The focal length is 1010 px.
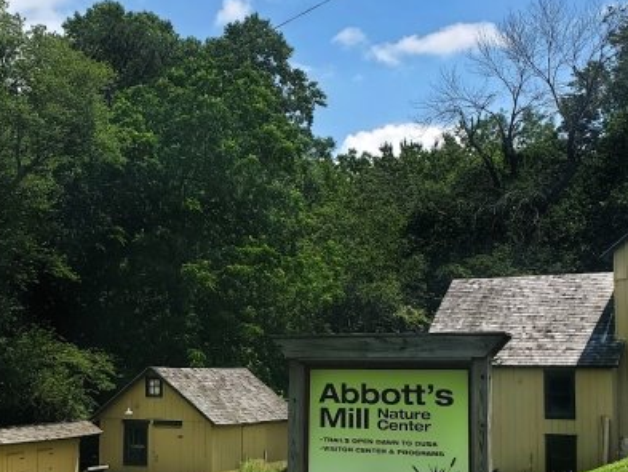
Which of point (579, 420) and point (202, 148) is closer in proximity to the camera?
point (579, 420)

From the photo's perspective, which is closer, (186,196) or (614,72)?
(186,196)

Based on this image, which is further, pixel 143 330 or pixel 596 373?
pixel 143 330

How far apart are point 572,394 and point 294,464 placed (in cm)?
2826

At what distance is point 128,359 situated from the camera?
4650cm

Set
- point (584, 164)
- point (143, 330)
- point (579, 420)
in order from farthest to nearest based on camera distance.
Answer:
point (584, 164) > point (143, 330) > point (579, 420)

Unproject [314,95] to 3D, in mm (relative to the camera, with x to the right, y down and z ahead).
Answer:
(-117, -9372, 69298)

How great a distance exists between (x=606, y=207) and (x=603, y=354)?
24.2 m

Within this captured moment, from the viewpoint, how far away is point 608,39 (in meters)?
64.0

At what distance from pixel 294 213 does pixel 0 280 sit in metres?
16.8

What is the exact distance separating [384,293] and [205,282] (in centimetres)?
1222

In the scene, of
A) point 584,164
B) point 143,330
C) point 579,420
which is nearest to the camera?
point 579,420

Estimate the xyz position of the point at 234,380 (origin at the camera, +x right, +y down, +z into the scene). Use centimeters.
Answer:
(-327, 589, 4084)

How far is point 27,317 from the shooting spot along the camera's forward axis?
4628 centimetres

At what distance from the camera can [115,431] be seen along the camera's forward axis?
3749 cm

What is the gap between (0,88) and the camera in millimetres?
38142

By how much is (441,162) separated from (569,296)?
96.8 feet

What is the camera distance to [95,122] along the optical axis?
40.3 m

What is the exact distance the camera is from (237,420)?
37062 mm

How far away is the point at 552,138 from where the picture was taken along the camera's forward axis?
63.5 metres

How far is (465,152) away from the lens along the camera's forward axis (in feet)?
217

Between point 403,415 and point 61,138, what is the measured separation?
111 feet

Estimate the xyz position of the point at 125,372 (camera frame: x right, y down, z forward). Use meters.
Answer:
(-8.83, 6.35, 46.27)
